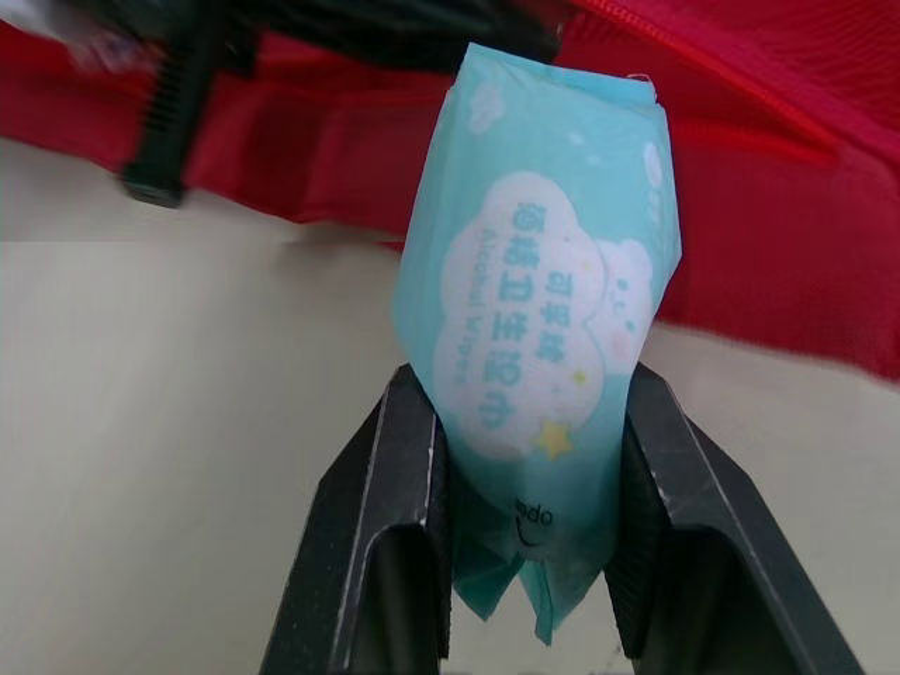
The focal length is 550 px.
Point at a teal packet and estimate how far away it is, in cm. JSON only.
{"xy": [542, 253], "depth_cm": 6.3}
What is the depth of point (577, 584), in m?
0.07
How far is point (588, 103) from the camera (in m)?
0.07
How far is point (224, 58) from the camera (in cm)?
13.8
